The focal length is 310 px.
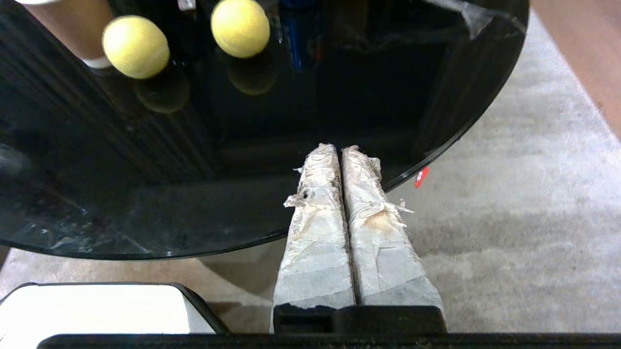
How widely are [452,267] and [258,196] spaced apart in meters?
0.531

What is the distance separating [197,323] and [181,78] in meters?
0.327

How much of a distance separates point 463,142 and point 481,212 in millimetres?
197

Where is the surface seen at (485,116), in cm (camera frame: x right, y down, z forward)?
(48.0, -16.5, 85.2)

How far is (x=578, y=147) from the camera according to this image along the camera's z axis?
78.3cm

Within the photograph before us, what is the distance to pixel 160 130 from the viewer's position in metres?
0.344

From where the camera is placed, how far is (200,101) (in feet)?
1.183

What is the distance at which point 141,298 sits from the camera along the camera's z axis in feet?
1.453

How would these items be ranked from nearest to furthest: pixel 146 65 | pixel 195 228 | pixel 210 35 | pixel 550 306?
pixel 195 228, pixel 146 65, pixel 210 35, pixel 550 306

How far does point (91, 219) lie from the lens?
29.6cm

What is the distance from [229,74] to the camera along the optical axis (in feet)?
1.238

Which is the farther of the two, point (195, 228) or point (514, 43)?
point (514, 43)

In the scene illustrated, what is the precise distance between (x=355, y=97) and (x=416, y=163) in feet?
0.335

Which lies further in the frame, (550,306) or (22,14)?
(550,306)

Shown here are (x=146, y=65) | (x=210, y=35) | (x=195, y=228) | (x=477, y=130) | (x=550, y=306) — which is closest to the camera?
(x=195, y=228)

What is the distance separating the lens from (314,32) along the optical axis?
1.326ft

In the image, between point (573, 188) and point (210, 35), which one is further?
point (573, 188)

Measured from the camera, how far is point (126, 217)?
0.968ft

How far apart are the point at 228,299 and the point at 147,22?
0.534 meters

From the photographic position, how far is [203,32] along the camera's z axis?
41.8cm

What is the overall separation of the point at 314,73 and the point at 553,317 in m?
0.656

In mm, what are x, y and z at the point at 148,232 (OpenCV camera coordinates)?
(-149, 51, 286)

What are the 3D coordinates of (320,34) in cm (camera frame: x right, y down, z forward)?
(1.2, -18.4, 40.2)
